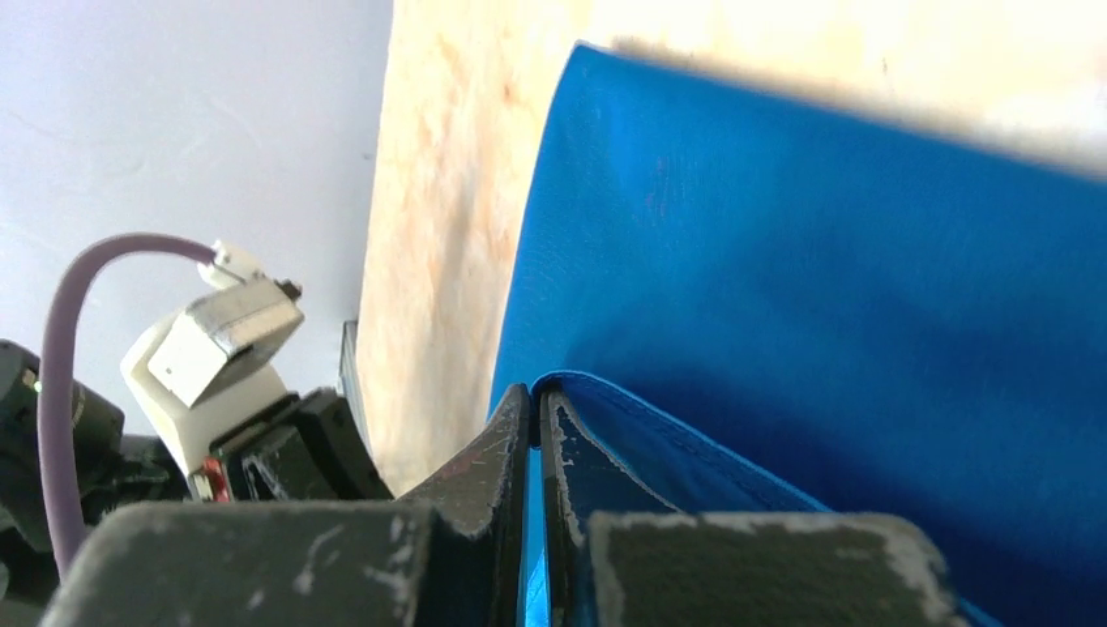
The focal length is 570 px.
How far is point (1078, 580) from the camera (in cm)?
6.8
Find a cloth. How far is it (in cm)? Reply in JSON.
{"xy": [812, 274], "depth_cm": 9.7}
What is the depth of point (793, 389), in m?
0.101
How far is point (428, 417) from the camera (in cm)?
34.0
